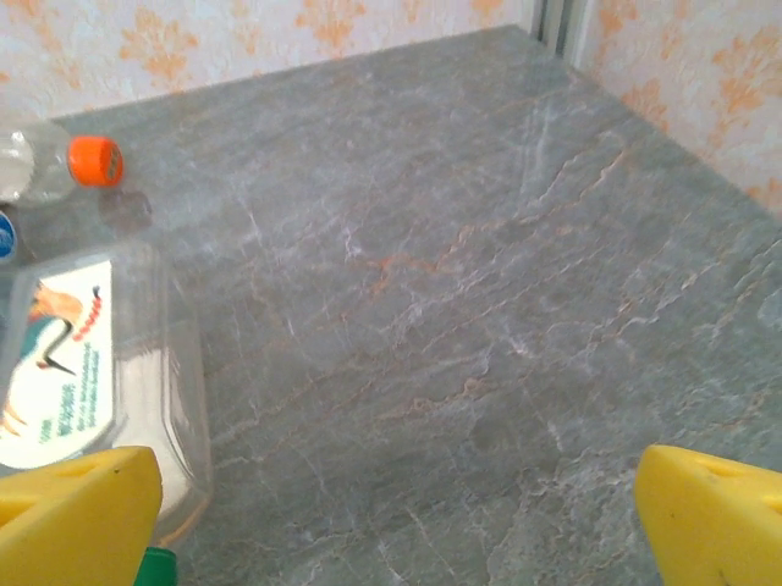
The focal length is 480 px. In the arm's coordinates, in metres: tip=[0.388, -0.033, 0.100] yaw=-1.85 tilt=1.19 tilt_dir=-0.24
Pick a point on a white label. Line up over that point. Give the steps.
White label: at (58, 409)
Where the gripper would land: (421, 570)
Gap right in the picture ~ -0.104 m
Gap up in the picture ~ 0.032 m
Picture right, in the arm's axes = (cos(yaw), sin(yaw)) = (cos(-1.85), sin(-1.85)) = (-0.276, -0.961)
Picture up, in the arm's axes = (-sin(yaw), cos(yaw)) = (0.961, -0.276)
Move = gap right * picture right + gap up * picture up = -0.104 * (-0.276, -0.961) + 0.032 * (0.961, -0.276) = (0.059, 0.091) m
Goal = tip + move = (0.388, -0.033) + (0.059, 0.091) = (0.447, 0.058) m
Distance to move = sqrt(0.059**2 + 0.091**2) = 0.108 m
Lined up before moving (within 0.02 m)? 0.108 >= 0.02, so no
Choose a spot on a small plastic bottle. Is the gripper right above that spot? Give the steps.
Small plastic bottle: at (44, 161)
Where the gripper would land: (421, 570)
Gap right in the picture ~ -0.219 m
Gap up in the picture ~ 0.213 m
Picture right, in the arm's axes = (cos(yaw), sin(yaw)) = (cos(-1.85), sin(-1.85)) = (-0.276, -0.961)
Picture up, in the arm's axes = (-sin(yaw), cos(yaw)) = (0.961, -0.276)
Move = gap right * picture right + gap up * picture up = -0.219 * (-0.276, -0.961) + 0.213 * (0.961, -0.276) = (0.265, 0.152) m
Goal = tip + move = (0.388, -0.033) + (0.265, 0.152) = (0.653, 0.119) m
Distance to move = sqrt(0.265**2 + 0.152**2) = 0.305 m
Lined up (within 0.02 m)? 0.305 >= 0.02, so no
